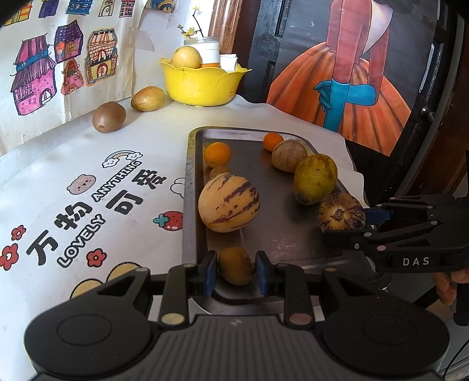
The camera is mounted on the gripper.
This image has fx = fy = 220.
Would the small round brown fruit located at (110, 115) need a longer hook than the striped fruit located at (228, 200) to pull it in to the camera? Answer: yes
If you reflected this image in a mirror held along its bottom edge, would the reflection show the small round brown fruit located at (110, 115) to the left or right of the striped fruit located at (228, 200)? Answer: left
From the camera's perspective, is 'to the right of the striped fruit located at (228, 200)' a wrong description of where the small round brown fruit located at (110, 115) is? Answer: yes
If the image were displayed upside down on a monitor, which of the small round brown fruit located at (110, 115) or the yellow-brown fruit located at (341, 212) would a viewer see further up the screen? Answer: the yellow-brown fruit
